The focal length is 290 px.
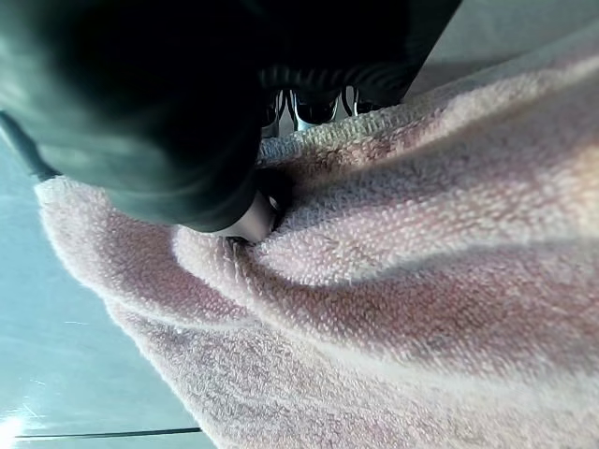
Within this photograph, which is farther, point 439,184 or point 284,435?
point 284,435

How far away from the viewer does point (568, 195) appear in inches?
3.83

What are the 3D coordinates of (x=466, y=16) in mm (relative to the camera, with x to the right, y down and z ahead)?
(82, -101, 133)

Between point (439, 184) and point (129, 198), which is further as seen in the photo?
point (439, 184)

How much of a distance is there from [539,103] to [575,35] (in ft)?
0.084

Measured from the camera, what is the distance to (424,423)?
0.120 metres

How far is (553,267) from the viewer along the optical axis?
0.105 meters

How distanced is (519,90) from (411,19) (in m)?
0.070

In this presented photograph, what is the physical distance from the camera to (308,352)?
0.113m

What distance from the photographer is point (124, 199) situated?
0.066 meters

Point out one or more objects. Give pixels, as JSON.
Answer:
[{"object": "cloth", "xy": [374, 271]}]

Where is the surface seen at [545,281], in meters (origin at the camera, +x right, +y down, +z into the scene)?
(0.093, 0.015, 0.106)

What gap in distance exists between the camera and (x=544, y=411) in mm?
115

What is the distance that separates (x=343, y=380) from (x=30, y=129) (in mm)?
122

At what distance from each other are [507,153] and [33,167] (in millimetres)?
161

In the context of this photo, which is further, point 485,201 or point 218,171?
point 485,201

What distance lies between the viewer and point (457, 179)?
99mm

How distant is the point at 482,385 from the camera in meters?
0.106
